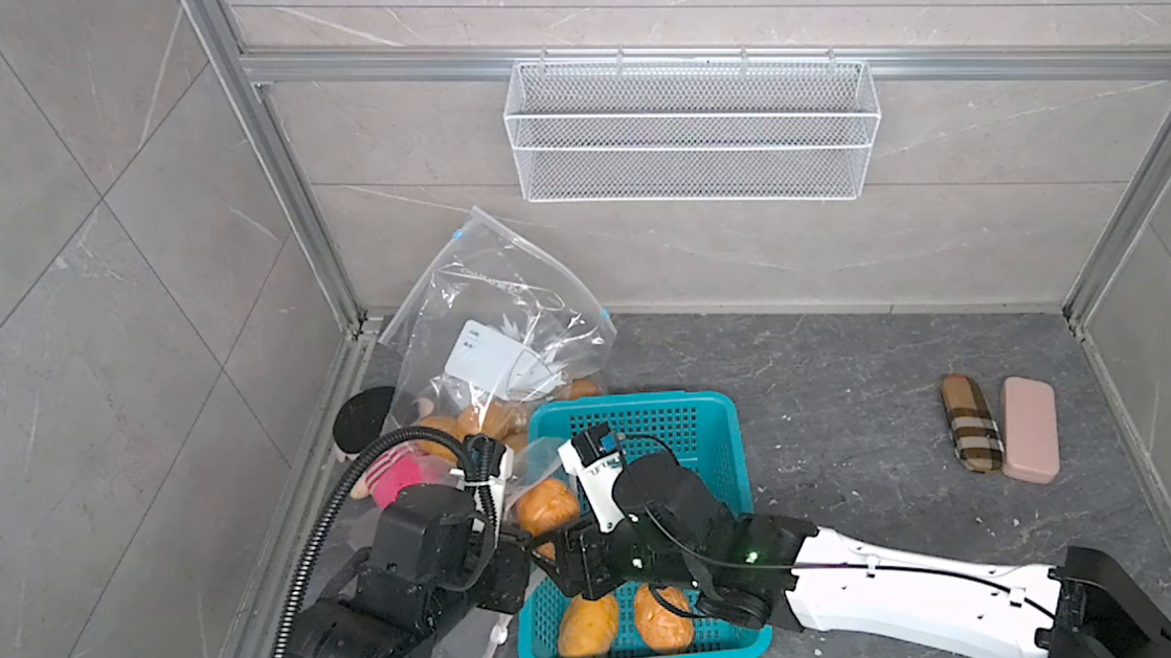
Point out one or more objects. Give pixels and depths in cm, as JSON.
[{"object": "pink rectangular box", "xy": [1031, 454], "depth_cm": 103.1}, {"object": "brown cylindrical bottle", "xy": [976, 434], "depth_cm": 104.8}]
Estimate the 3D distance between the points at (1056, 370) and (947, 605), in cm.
79.1
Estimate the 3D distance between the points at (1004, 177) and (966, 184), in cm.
5.2
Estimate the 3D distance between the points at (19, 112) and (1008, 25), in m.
1.013
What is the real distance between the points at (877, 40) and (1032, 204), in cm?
36.6
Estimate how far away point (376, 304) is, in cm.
124.3
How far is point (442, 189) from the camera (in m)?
1.091
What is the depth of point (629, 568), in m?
0.663
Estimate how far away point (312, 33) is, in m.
0.920
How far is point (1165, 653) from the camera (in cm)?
48.9
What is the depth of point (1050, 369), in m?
1.164
